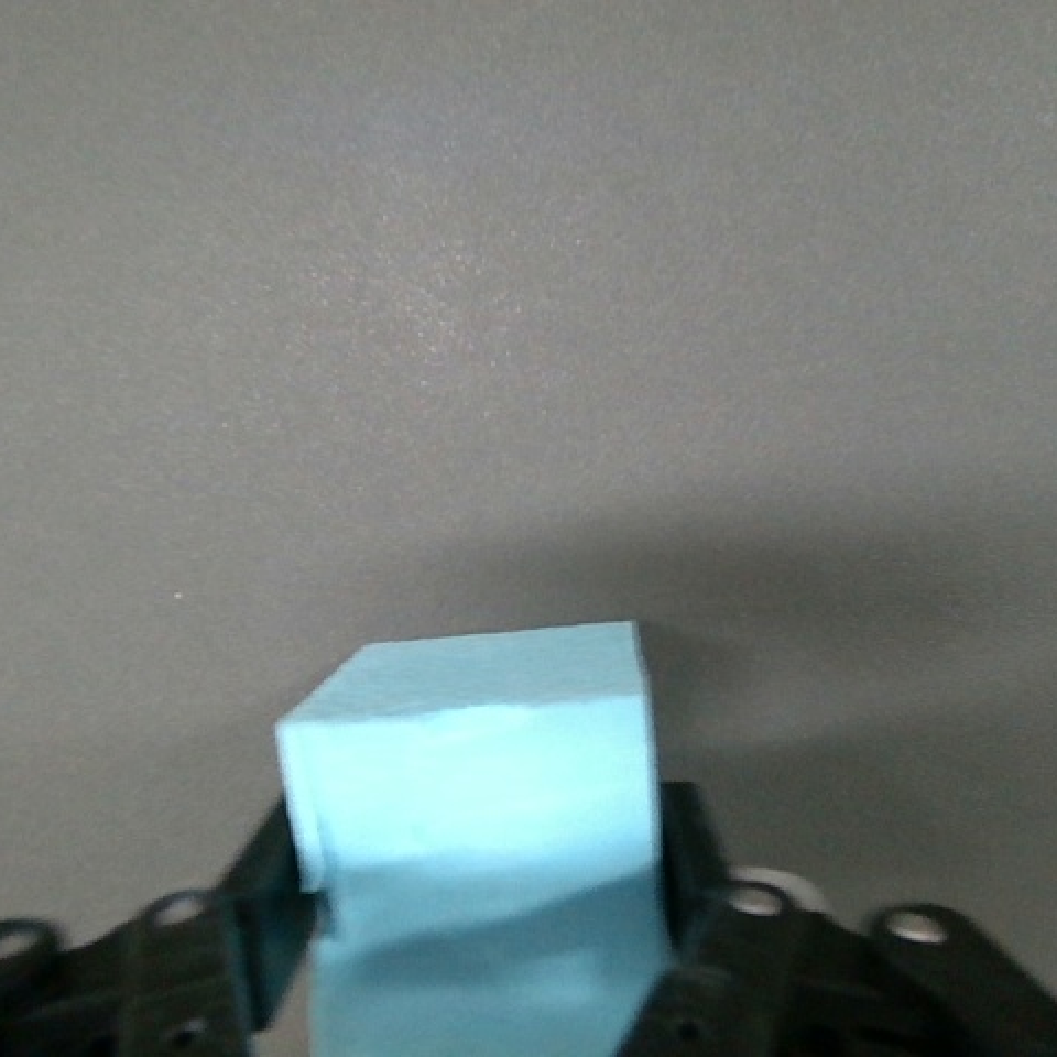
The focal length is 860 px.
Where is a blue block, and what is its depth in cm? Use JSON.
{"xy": [470, 782], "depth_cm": 12.2}
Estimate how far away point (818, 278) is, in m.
0.17
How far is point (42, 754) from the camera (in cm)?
19.1
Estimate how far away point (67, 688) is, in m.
0.19
